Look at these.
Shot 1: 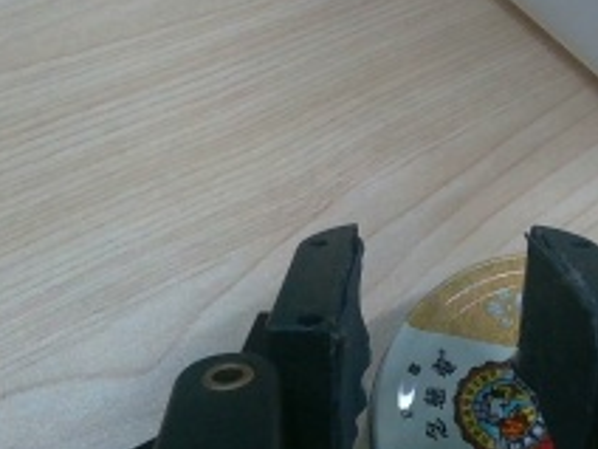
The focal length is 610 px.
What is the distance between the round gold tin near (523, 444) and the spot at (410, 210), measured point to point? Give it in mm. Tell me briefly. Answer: ~71 millimeters
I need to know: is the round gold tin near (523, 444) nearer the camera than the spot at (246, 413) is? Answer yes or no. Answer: no
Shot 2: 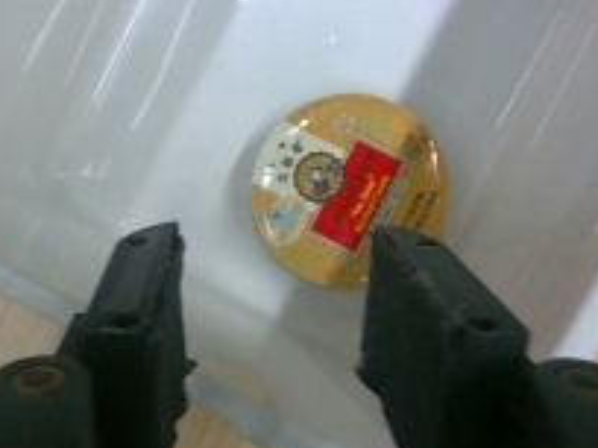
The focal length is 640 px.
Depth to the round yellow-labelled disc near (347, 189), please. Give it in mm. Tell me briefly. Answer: Looks like 232 millimeters.
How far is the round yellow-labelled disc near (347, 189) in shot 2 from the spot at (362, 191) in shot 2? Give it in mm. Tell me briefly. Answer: About 5 millimeters, straight-line.
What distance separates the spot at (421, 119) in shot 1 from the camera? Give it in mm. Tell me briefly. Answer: Around 173 millimeters.
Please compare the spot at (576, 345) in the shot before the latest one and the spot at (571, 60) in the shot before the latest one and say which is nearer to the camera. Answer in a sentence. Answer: It's the spot at (576, 345) in the shot before the latest one.
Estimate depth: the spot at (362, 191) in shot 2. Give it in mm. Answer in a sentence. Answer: The spot at (362, 191) in shot 2 sits about 232 millimeters away.
